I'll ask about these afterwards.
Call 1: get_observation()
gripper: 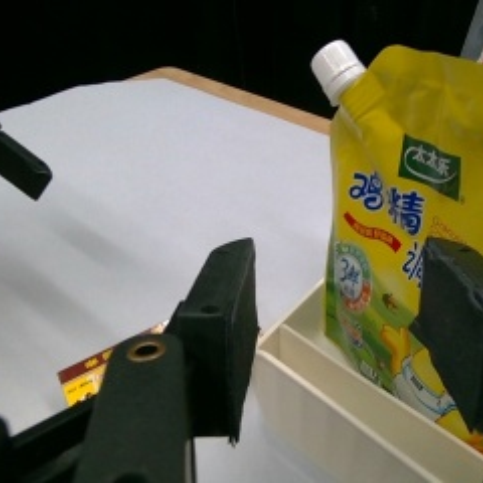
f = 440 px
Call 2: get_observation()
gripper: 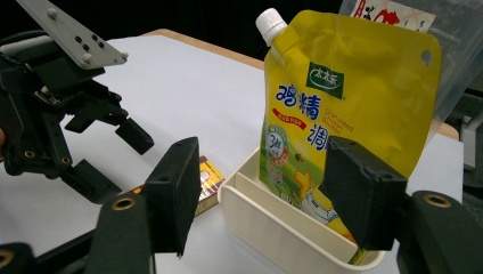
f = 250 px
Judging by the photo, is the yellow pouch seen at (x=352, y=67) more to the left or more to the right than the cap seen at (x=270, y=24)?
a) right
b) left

a)

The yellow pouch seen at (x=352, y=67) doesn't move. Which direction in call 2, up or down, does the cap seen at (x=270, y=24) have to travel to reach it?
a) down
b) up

a)

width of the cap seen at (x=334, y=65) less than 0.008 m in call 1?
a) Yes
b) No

b)

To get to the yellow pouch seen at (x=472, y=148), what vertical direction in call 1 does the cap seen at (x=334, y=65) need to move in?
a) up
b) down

b)

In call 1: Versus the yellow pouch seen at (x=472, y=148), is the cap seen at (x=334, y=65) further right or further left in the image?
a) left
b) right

a)

